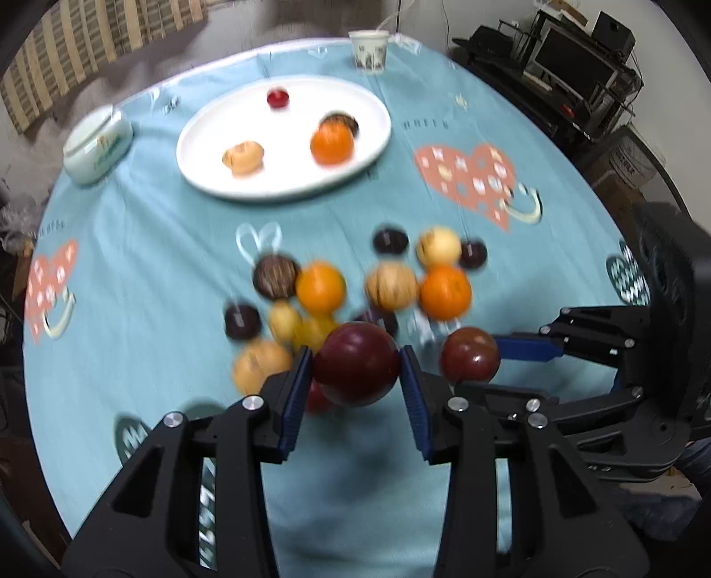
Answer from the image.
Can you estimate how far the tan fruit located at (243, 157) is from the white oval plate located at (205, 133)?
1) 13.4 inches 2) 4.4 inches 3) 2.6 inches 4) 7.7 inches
2
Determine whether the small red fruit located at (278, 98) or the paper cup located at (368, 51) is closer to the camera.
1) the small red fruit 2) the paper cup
1
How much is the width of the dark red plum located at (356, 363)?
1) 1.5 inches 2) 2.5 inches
1
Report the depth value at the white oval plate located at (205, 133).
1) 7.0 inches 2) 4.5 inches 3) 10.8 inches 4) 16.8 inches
3
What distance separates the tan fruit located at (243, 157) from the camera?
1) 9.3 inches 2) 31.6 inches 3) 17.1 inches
1
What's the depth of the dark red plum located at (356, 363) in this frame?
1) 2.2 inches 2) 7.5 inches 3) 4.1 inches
3
